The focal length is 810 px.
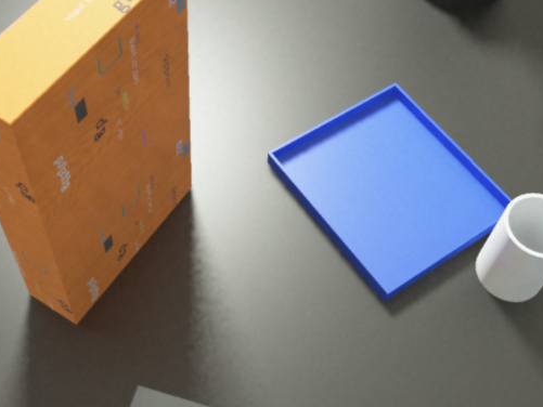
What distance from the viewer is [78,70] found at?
0.534 meters

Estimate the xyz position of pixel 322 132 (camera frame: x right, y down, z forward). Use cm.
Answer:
(5.6, -7.8, 88.9)

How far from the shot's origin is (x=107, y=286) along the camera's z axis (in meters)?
0.775

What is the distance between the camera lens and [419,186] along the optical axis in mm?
860

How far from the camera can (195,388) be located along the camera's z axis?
73.0 centimetres

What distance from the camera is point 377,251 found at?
814 millimetres

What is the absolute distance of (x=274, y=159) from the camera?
0.847 m

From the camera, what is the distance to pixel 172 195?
2.645 ft

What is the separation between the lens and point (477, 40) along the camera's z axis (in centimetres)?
98.3

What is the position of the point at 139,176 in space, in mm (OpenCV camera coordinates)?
(-116, -23, 710)

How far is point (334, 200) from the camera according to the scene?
84.3 centimetres

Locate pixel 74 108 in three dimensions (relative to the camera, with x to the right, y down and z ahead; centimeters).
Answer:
(-13.5, -6.5, 55.4)
